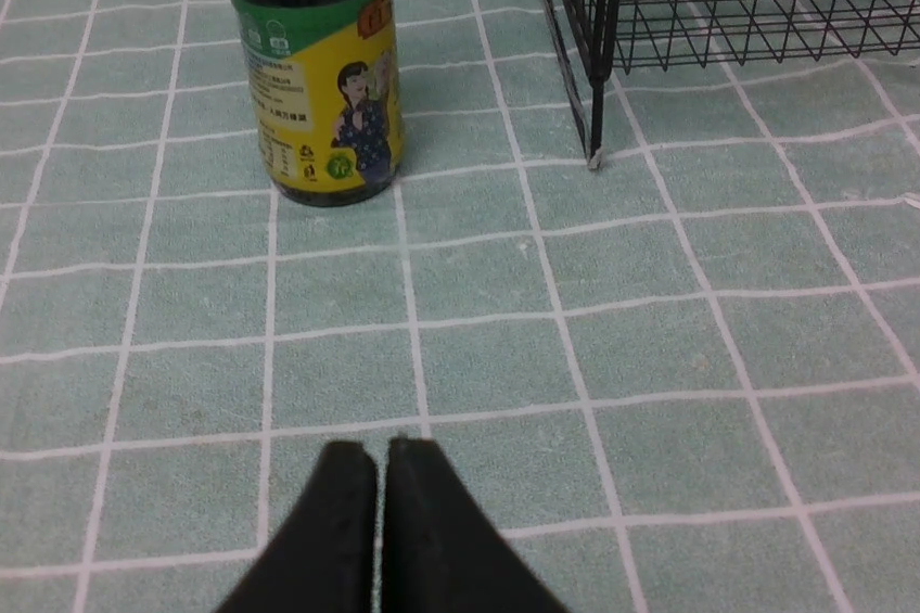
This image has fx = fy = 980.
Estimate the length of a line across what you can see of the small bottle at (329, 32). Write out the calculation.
Real size ~ 5.3 cm
Edges: (241, 38), (393, 29)
Size in pixels = sqrt((393 - 241)**2 + (38 - 29)**2) = 152 px
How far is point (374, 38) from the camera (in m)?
0.335
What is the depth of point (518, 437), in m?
0.288
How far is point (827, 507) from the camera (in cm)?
26.4
